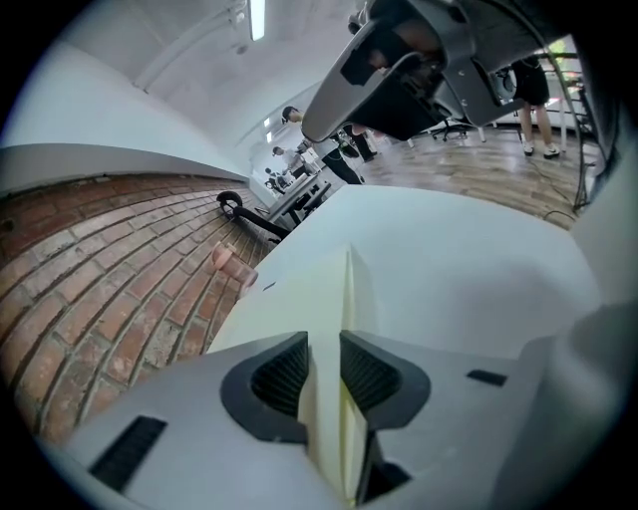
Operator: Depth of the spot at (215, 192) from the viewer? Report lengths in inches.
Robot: approximately 41.0 in
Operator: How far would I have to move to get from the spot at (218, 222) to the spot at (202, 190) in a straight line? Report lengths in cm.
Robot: approximately 36.7 cm
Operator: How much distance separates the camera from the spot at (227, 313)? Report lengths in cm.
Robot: approximately 41.8 cm
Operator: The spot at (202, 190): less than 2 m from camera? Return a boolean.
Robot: true
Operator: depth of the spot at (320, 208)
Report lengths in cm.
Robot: approximately 56.8 cm
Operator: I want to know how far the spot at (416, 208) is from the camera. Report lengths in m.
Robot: approximately 0.229 m
